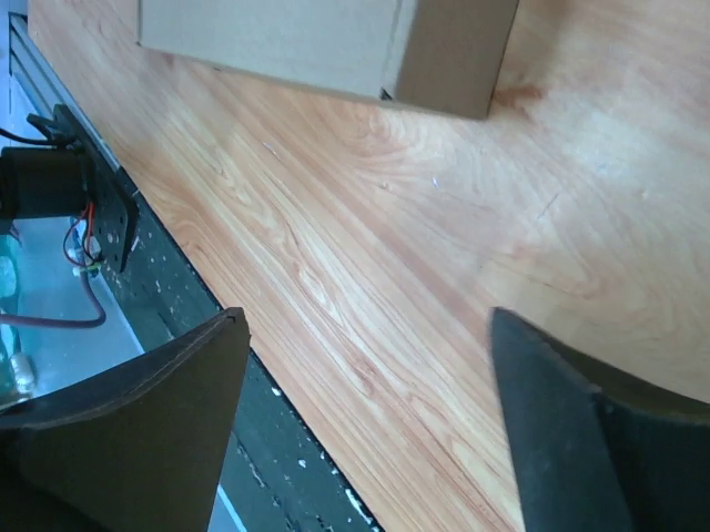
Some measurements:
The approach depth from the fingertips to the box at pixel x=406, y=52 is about 1.7 inches.
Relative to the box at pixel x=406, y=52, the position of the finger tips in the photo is lower.
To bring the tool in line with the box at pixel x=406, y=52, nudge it right.
